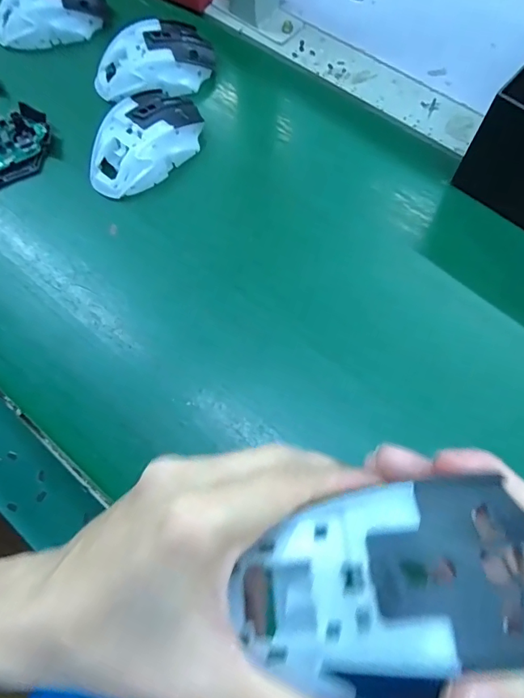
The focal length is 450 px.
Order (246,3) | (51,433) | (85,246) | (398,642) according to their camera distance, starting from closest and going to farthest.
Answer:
(398,642)
(51,433)
(85,246)
(246,3)

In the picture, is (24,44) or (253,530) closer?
(253,530)

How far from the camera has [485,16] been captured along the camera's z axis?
45.5 centimetres

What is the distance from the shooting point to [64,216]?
396 millimetres

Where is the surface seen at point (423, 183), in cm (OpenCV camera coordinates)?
(14.3, -14.7, 39.7)

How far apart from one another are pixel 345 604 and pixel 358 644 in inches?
0.43

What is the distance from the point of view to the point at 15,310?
1.171ft

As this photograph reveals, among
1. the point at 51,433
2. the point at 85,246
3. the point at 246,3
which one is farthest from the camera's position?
the point at 246,3

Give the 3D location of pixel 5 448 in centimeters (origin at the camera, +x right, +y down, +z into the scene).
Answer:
(-18.5, 7.2, 32.4)

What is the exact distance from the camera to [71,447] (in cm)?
33.2

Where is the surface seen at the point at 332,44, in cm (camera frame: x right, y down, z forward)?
(7.0, -30.4, 44.7)

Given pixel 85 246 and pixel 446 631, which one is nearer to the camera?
pixel 446 631

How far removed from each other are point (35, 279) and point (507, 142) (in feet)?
1.229

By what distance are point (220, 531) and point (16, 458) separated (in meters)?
0.241

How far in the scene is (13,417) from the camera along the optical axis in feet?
1.093

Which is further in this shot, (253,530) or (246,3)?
(246,3)

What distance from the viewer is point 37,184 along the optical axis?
40.7cm

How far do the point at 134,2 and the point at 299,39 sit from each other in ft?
0.607

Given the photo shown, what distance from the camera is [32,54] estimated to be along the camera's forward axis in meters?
0.460

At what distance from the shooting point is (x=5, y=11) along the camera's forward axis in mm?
445

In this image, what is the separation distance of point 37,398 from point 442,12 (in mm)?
536

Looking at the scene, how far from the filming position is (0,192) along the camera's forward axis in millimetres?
404

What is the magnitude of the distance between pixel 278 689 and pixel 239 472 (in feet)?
0.223
